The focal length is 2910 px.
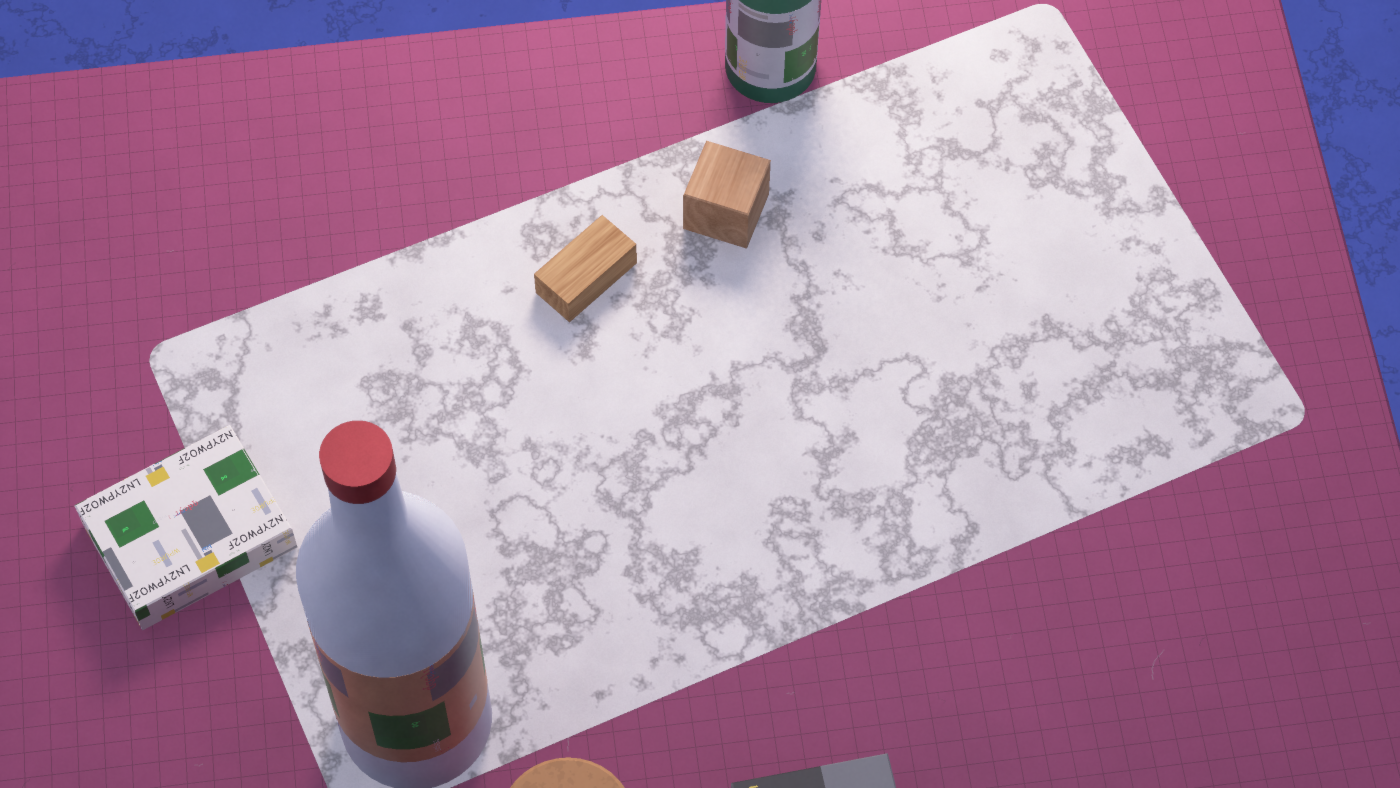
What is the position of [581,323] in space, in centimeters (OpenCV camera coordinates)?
(-6.3, -3.8, 155.6)

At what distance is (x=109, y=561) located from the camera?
1464 mm

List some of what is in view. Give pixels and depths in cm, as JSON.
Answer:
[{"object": "bottle", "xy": [393, 619], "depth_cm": 126.1}, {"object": "box", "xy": [186, 527], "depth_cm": 147.3}]

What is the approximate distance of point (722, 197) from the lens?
1.550 metres

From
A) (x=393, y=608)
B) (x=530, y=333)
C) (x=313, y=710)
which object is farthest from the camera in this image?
(x=530, y=333)

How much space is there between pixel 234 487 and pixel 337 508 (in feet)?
0.948

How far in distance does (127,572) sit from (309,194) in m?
0.249

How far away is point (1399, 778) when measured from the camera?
4.729ft

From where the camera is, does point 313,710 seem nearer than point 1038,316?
Yes

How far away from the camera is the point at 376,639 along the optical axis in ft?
4.158

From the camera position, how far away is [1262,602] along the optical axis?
4.870 ft

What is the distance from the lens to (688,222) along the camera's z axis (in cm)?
157.4

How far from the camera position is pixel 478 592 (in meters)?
1.484

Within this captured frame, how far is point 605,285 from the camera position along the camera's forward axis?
1.560 metres

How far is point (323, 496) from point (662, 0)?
1037mm

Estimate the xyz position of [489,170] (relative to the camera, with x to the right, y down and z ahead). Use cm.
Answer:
(-11.6, -12.3, 160.0)

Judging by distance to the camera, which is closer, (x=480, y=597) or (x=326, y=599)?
(x=326, y=599)

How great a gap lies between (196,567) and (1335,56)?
1303 mm
